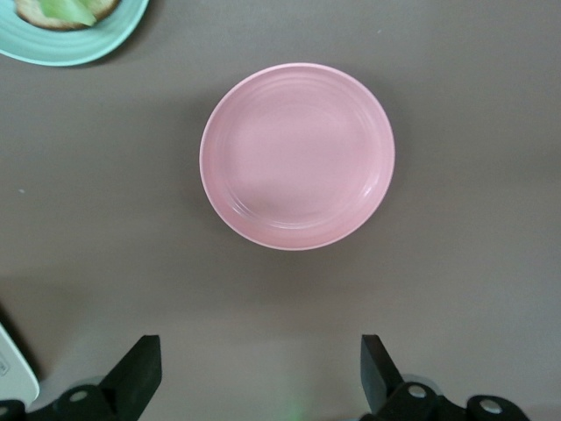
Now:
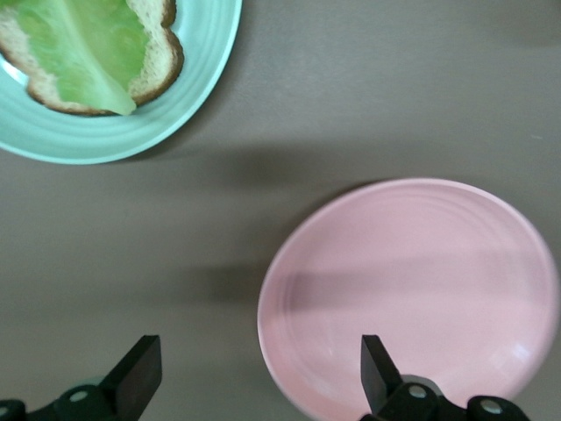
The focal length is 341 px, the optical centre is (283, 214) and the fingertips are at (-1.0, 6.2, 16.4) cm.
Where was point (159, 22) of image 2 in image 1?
out of view
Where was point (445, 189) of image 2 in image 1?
[317, 71]
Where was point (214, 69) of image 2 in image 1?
out of view
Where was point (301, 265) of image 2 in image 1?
[226, 135]
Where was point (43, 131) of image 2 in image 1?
[30, 43]
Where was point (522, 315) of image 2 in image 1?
[378, 158]
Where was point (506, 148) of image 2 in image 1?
[359, 40]
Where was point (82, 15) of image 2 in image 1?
out of view
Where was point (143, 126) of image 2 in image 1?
[102, 37]
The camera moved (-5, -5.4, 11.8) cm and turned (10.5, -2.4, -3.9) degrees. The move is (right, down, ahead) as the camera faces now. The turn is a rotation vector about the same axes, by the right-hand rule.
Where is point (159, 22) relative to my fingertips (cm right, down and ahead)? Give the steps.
Match in image 1: out of view, so can't triangulate
Depth ~ 18.3 cm
Right of the camera = (x - centre x) * depth / focal length = (159 - 283) * 18.3 / 341 = -6.7 cm
Down from the camera = (y - centre y) * depth / focal length = (22 - 214) * 18.3 / 341 = -10.3 cm
From the fingertips = (right, down, depth) - fingertips = (-6.7, -10.3, 18.3) - (-1.0, 6.2, 16.4) = (-5.7, -16.5, 1.9) cm
Between the fingers? no
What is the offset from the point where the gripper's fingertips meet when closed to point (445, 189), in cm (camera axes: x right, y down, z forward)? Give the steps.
Match in image 1: (317, 71)
Lens distortion: small
Without the rotation = (317, 71) rotated by (-10.5, 2.4, 3.9) degrees = (336, 142)
Shift in x = 336 - 445 = -109 px
Pixels from centre = 336 - 283 = 53 px
Depth = (focal length * move right - pixels from centre * move ahead) / shift = (341 * (-5) - 53 * 11.8) / (-109) = (-1705 - 625.4) / (-109) = -2330.4 / (-109) = 21.4 cm
Right of the camera = (x - centre x) * depth / focal length = (445 - 283) * 21.4 / 341 = 10.2 cm
Down from the camera = (y - centre y) * depth / focal length = (189 - 214) * 21.4 / 341 = -1.6 cm
From the fingertips = (right, down, depth) - fingertips = (10.2, -1.6, 21.4) - (-1.0, 6.2, 16.4) = (11.2, -7.8, 5.0) cm
Between the fingers? no
